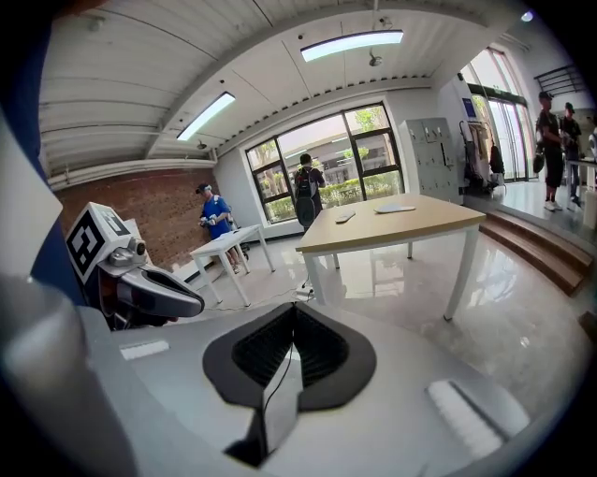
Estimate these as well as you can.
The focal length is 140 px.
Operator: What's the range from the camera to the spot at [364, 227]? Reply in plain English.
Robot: From the lens, the spot at [364, 227] is about 70 centimeters away.
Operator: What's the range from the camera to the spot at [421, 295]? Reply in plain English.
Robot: From the lens, the spot at [421, 295] is about 90 centimeters away.
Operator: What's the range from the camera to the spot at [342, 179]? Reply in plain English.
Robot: From the lens, the spot at [342, 179] is about 300 centimeters away.
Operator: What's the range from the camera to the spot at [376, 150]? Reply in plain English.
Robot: From the lens, the spot at [376, 150] is about 252 centimeters away.
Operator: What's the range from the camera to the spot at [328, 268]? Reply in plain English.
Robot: From the lens, the spot at [328, 268] is about 174 centimeters away.
